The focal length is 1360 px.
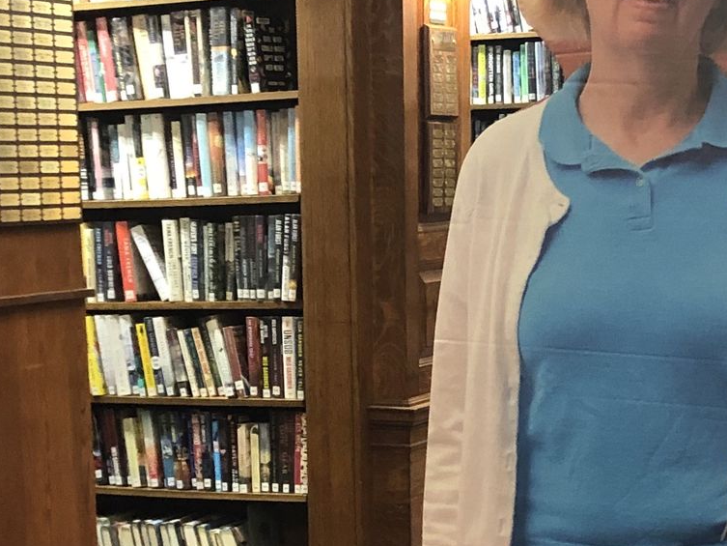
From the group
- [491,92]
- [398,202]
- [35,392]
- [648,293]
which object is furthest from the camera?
[491,92]

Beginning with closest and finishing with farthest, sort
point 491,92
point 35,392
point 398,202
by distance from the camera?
point 35,392
point 398,202
point 491,92

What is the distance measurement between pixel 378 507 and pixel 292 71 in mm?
1292

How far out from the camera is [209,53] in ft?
13.1

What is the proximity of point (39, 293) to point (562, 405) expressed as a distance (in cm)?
227

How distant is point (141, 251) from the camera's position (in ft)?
13.6

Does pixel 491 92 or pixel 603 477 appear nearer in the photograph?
pixel 603 477

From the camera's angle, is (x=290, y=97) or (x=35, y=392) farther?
(x=290, y=97)

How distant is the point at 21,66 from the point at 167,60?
95cm

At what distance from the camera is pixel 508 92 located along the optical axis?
221 inches

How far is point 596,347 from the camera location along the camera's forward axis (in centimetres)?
108

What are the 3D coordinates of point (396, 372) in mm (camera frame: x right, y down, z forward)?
(92, 279, 3829)

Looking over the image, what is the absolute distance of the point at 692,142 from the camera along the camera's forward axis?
1.07 metres

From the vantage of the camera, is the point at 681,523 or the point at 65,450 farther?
the point at 65,450

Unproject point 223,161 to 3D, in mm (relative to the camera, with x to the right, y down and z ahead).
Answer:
(-418, -332, 4038)

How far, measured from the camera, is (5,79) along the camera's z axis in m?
3.07

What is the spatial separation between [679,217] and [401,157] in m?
2.72

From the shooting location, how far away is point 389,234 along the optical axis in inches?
149

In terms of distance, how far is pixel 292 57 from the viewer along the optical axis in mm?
3991

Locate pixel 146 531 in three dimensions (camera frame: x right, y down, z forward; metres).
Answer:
(-0.67, 0.79, 4.21)

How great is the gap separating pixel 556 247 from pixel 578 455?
0.17 m

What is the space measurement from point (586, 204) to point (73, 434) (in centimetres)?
243

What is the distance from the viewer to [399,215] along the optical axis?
379 centimetres
